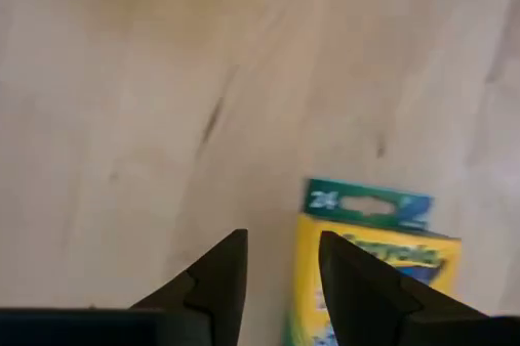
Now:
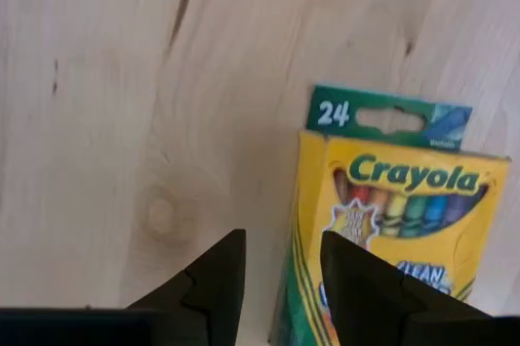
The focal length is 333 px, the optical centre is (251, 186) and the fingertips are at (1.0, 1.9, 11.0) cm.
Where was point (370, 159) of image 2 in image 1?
[351, 238]
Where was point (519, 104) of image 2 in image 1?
[470, 196]
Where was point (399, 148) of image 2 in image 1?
[374, 228]
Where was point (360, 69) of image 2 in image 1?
[344, 167]
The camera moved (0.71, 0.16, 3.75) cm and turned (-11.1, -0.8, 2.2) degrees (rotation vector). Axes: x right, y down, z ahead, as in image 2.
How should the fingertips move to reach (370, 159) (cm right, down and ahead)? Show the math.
Match in image 1: (351, 238)
Lens distortion: small
With the camera's turn undone = (351, 238) rotated by (11.1, 0.8, -2.2) degrees = (356, 169)
Disparity in x = 356 − 370 = -14 px
Pixels from centre = 356 − 251 = 105 px
Depth = (focal length × move right − pixels from centre × move ahead) ÷ disparity = (333 × 0.71 − 105 × 3.75) ÷ (-14) = (236.43 − 393.75) ÷ (-14) = -157.32 ÷ (-14) = 11.2 cm
Right of the camera = (x − centre x) × depth ÷ focal length = (370 − 251) × 11.2 ÷ 333 = 4.0 cm
Down from the camera = (y − centre y) × depth ÷ focal length = (159 − 186) × 11.2 ÷ 333 = -0.9 cm
Offset = (right, down, depth) − fingertips = (4.0, -0.9, 11.2) − (1.0, 1.9, 11.0) = (3.0, -2.8, 0.2) cm
Is that point where the fingertips would close? no
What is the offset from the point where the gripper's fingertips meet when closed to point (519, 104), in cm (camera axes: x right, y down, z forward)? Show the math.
Match in image 1: (470, 196)
Lens distortion: small
With the camera's turn undone = (470, 196) rotated by (11.1, 0.8, -2.2) degrees = (479, 122)
Disparity in x = 479 − 519 = -40 px
Pixels from centre = 479 − 251 = 228 px
Depth = (focal length × move right − pixels from centre × move ahead) ÷ disparity = (333 × 0.71 − 228 × 3.75) ÷ (-40) = (236.43 − 855) ÷ (-40) = -618.57 ÷ (-40) = 15.5 cm
Right of the camera ≈ 12.7 cm
Down from the camera ≈ -3.9 cm
Offset = (right, down, depth) − fingertips = (12.7, -3.9, 15.5) − (1.0, 1.9, 11.0) = (11.7, -5.8, 4.5) cm
Is that point where the fingertips would close? no
